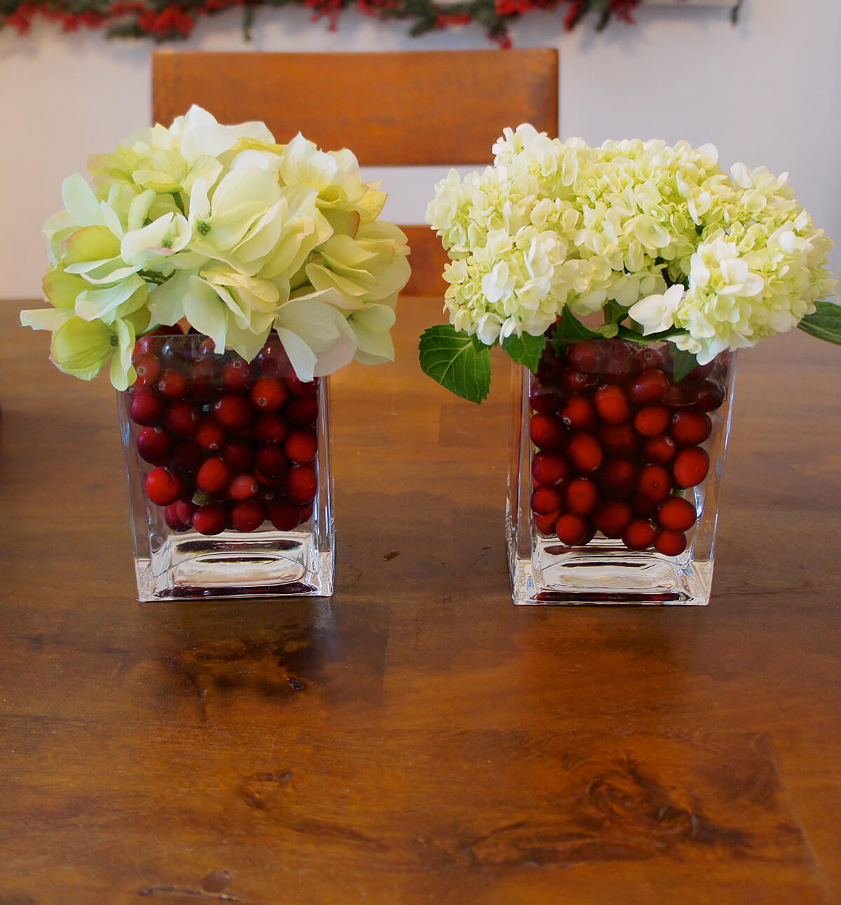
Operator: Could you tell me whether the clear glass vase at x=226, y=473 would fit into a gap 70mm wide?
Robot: No.
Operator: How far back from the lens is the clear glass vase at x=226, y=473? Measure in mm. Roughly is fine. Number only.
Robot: 673
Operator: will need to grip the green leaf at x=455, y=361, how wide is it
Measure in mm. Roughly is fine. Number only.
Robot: 29
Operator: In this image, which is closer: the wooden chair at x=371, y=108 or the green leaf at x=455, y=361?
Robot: green leaf
